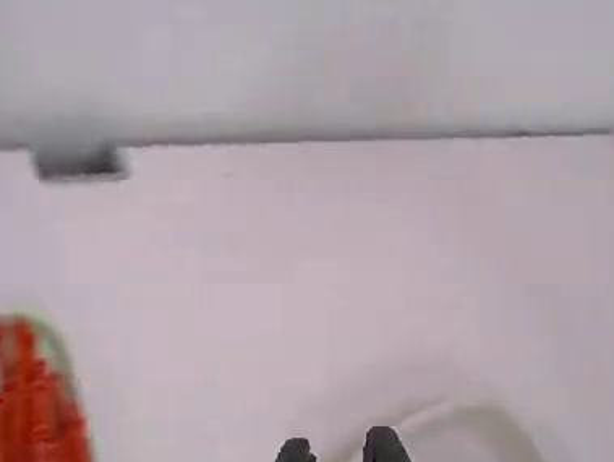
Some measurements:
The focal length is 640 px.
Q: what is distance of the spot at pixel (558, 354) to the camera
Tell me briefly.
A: The camera is 59.3 cm from the spot at pixel (558, 354).
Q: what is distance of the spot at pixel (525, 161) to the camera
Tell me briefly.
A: The camera is 76.9 cm from the spot at pixel (525, 161).
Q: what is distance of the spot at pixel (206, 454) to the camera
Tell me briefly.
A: The camera is 39.4 cm from the spot at pixel (206, 454).
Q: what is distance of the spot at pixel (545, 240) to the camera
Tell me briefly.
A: The camera is 68.9 cm from the spot at pixel (545, 240).
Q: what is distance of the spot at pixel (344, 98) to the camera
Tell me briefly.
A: The camera is 59.9 cm from the spot at pixel (344, 98).
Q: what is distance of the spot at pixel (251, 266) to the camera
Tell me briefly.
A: The camera is 49.3 cm from the spot at pixel (251, 266).
